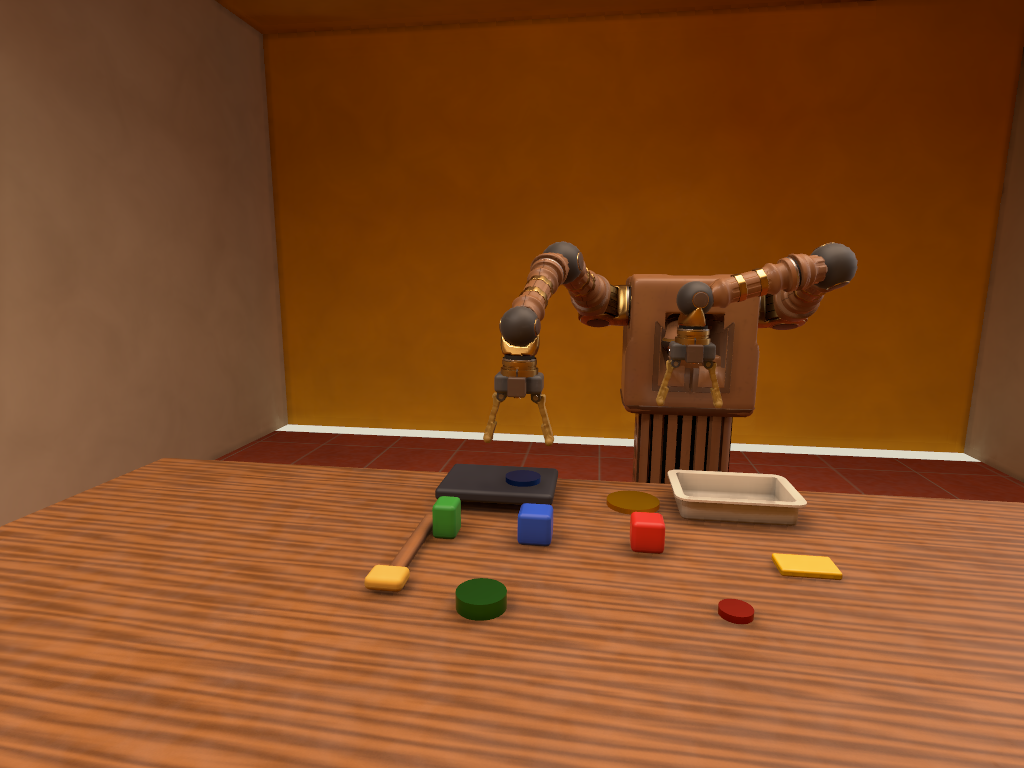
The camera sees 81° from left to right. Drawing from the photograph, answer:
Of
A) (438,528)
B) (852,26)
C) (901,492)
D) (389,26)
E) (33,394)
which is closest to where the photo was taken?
(438,528)

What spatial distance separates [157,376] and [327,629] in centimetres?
328.7

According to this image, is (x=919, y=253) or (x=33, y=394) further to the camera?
(x=919, y=253)

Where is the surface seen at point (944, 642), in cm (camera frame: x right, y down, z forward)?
(52.0, 31.1, 71.8)

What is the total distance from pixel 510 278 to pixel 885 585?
3.807 metres

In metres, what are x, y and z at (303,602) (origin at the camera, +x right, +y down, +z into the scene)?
(-0.279, 0.292, 0.799)

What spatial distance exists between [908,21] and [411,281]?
371.4 cm

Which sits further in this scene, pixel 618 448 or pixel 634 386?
pixel 618 448

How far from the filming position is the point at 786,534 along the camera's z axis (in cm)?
101.5

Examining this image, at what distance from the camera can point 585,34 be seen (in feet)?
13.420

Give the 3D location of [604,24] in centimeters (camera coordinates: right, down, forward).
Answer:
(62.9, -244.6, 406.3)

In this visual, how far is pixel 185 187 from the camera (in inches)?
143.17

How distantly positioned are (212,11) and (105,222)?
1.755 metres

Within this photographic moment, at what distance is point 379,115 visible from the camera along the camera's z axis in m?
4.385

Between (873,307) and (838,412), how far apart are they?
76.8 cm

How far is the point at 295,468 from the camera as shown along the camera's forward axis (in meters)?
1.346

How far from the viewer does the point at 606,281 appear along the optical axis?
1.529 meters

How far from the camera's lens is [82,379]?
2949 mm

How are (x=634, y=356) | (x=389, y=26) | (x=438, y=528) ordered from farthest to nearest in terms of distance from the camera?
(x=389, y=26), (x=634, y=356), (x=438, y=528)

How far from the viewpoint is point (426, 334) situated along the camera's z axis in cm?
463.1

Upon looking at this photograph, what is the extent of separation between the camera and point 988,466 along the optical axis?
3932 millimetres

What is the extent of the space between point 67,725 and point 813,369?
4527 millimetres

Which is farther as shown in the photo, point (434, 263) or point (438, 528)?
point (434, 263)
